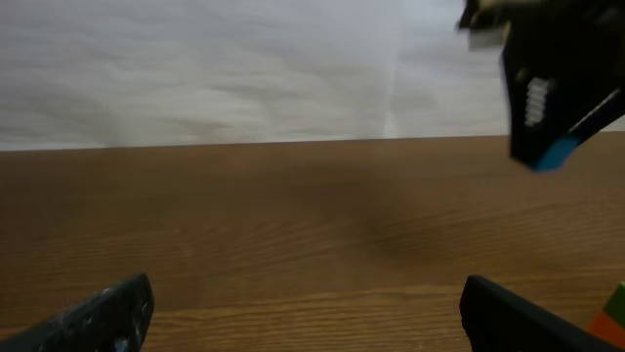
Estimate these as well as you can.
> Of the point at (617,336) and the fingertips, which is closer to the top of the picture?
the fingertips
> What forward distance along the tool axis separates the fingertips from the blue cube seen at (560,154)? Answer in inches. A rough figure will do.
5
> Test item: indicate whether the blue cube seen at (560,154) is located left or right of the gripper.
right
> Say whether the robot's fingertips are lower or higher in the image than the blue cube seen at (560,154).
lower
